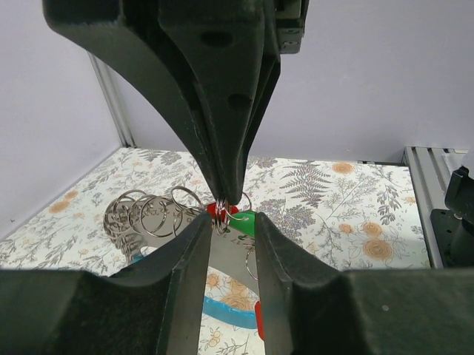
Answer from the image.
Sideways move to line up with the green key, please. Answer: Right by 8 millimeters.
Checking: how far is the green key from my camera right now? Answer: ~164 millimeters.
